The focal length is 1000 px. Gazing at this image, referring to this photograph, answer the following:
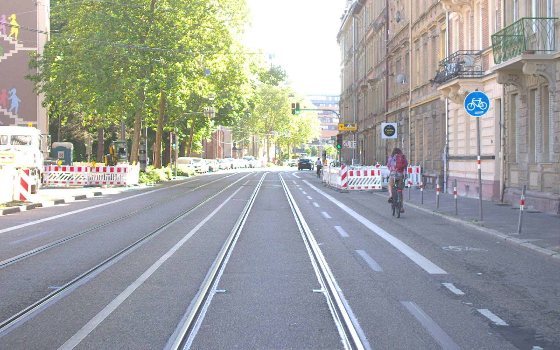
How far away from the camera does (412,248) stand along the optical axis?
56.8 feet

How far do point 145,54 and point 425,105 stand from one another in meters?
14.3

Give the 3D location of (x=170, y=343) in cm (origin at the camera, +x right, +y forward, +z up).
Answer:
(-90, 830, -142)

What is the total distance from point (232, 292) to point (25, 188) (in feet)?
73.1

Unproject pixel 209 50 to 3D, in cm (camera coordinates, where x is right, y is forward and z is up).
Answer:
(-384, 5569, 671)

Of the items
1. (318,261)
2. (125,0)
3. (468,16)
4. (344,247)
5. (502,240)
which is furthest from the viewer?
(125,0)

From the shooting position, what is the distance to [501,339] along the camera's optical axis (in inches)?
346

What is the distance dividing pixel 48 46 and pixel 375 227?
130 feet

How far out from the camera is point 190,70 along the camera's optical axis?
5290cm

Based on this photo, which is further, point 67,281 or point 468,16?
point 468,16

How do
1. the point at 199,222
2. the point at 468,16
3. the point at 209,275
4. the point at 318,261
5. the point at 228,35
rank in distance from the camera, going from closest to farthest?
the point at 209,275
the point at 318,261
the point at 199,222
the point at 468,16
the point at 228,35

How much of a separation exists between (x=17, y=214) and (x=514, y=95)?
51.0 ft

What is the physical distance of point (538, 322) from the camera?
973cm

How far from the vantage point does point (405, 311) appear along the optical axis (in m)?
10.2

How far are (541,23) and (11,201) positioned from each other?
16.5 metres

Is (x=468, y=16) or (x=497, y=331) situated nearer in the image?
(x=497, y=331)

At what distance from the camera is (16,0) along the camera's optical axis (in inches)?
2252

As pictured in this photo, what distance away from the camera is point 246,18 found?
6133 cm

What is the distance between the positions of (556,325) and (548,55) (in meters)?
17.2

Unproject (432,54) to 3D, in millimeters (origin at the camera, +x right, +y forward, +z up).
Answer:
(7543, 48647, 5674)

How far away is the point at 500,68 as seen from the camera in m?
29.1

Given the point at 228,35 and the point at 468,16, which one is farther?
the point at 228,35

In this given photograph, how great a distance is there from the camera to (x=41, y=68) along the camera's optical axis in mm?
57520
